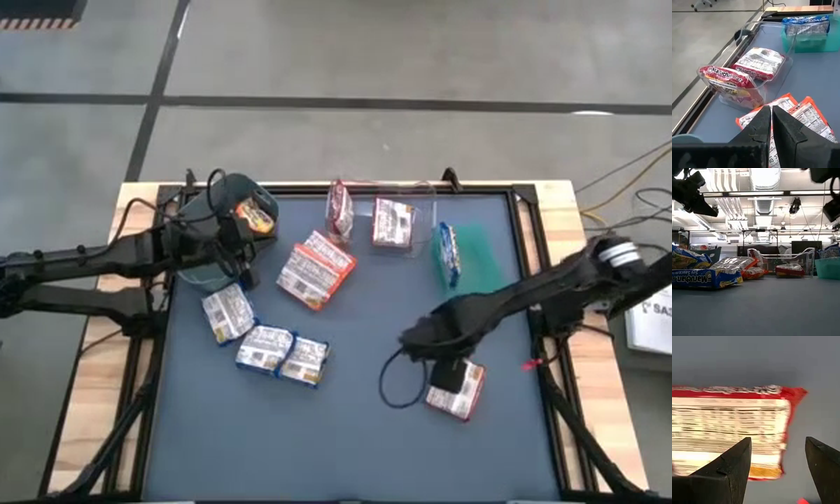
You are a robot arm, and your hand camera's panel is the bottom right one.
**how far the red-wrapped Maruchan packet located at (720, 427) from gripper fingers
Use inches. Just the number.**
2.3

